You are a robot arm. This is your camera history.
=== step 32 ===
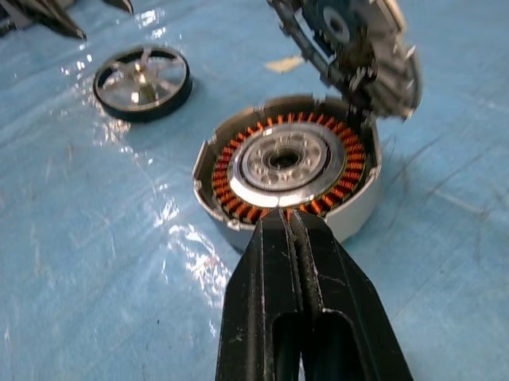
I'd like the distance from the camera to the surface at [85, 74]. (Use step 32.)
15.0 inches or so.

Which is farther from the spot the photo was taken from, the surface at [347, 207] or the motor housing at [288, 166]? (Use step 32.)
I'd go with the motor housing at [288, 166].

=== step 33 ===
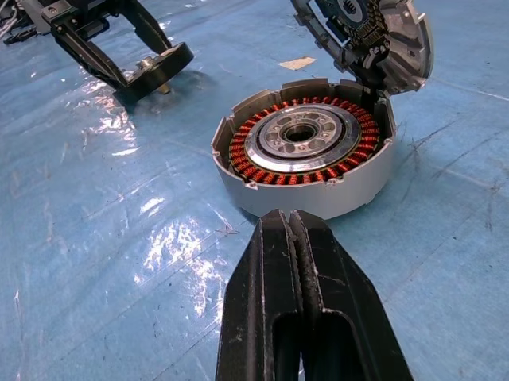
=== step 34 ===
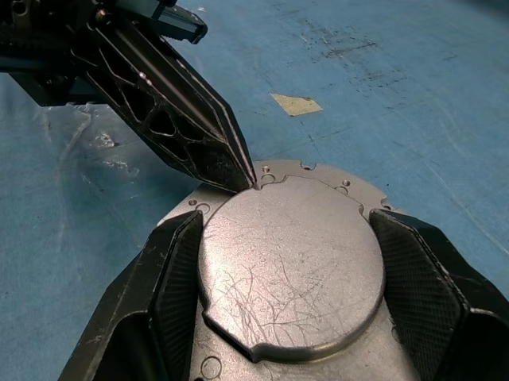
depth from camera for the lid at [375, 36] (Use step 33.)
Depth: 5.4 inches.

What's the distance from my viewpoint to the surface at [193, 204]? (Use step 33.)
Somewhere near 7.1 inches.

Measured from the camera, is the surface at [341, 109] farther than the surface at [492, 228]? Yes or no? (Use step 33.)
yes

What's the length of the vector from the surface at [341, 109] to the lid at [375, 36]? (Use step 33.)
Around 1.6 inches.

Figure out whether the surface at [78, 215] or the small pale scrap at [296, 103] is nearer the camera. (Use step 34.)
The surface at [78, 215] is in front.

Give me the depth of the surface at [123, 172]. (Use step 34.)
The depth is 6.0 inches.

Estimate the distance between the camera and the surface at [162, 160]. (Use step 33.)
8.7 inches or so.

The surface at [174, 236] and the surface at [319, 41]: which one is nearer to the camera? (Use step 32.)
The closer one is the surface at [319, 41].

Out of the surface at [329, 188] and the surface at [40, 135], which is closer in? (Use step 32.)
The surface at [329, 188] is closer.

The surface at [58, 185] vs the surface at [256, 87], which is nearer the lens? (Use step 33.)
Should be the surface at [58, 185].

